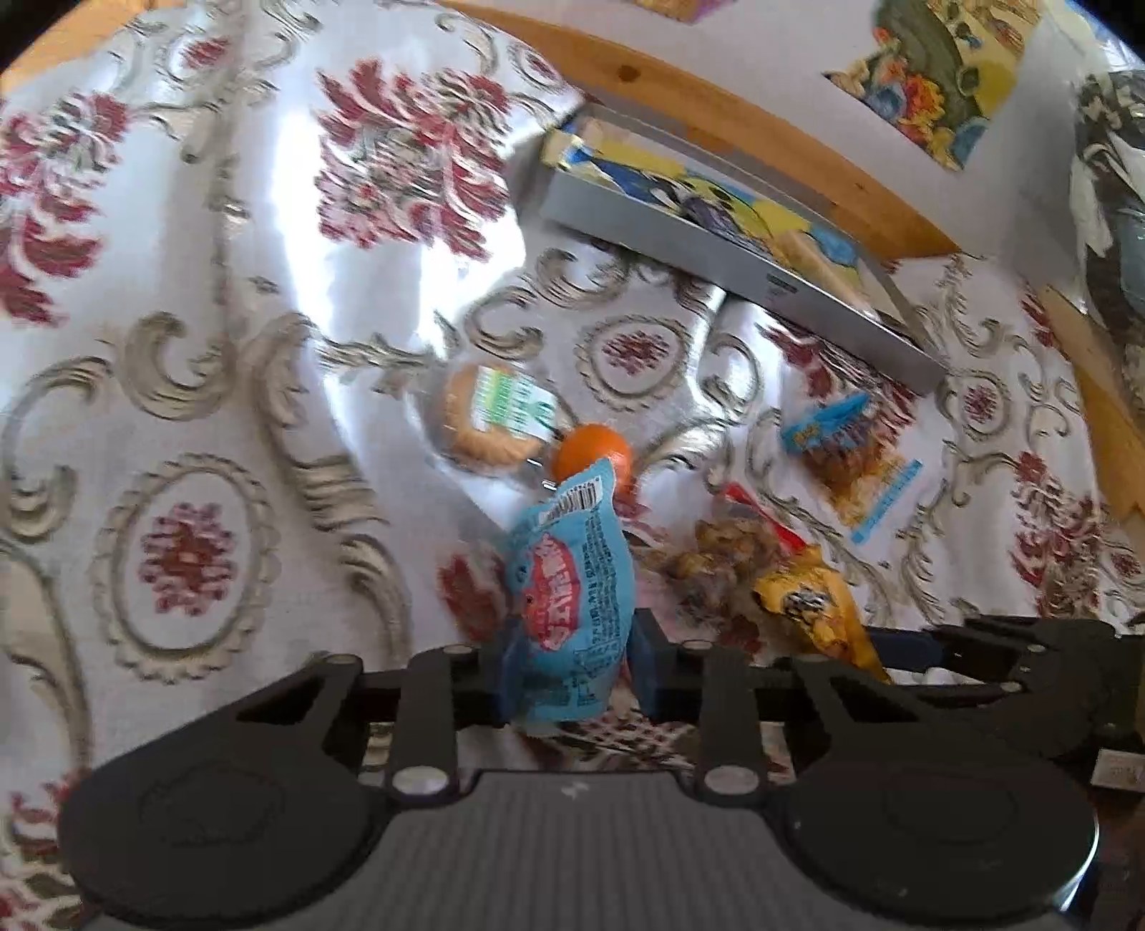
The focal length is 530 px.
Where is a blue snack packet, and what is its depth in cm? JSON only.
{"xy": [570, 580], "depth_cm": 14.6}
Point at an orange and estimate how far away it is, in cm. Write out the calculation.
Pixel: (586, 444)
Opposite edges: (557, 449), (631, 462)
Size in pixels = sqrt((631 - 557)^2 + (462 - 449)^2) = 75 px
True size: about 3.5 cm
Distance from the camera = focal length * true size / size in pixels = 530 * 3.5 / 75 = 24.7 cm
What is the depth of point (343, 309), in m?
0.217
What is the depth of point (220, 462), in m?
0.163
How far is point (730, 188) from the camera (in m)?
0.482
